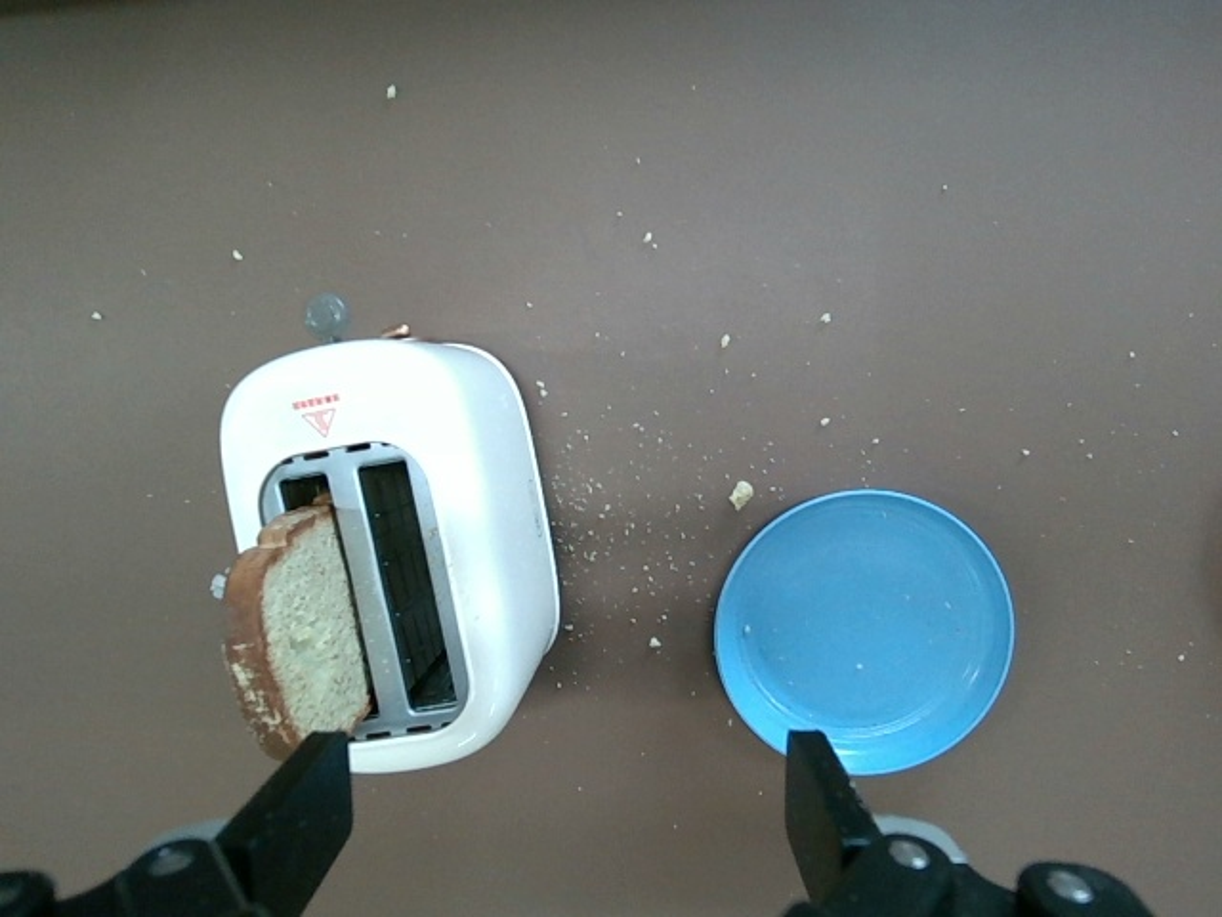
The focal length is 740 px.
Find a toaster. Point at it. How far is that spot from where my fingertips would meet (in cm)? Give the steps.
Where the fingertips would meet: pixel (570, 746), depth ≈ 16.4 cm
Toaster: pixel (409, 428), depth ≈ 35.6 cm
Forward = object depth − fingertip depth = 35.6 − 16.4 = 19.2 cm
Right of the fingertips ≈ -9.0 cm
Down from the fingertips ≈ -8.0 cm
Straight-line distance = √(forward² + right² + down²) = √(19.2² + (-9.0)² + (-8.0)²) = 22.7 cm
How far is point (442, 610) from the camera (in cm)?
37.0
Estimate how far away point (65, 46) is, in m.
0.51
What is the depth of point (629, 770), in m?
0.54
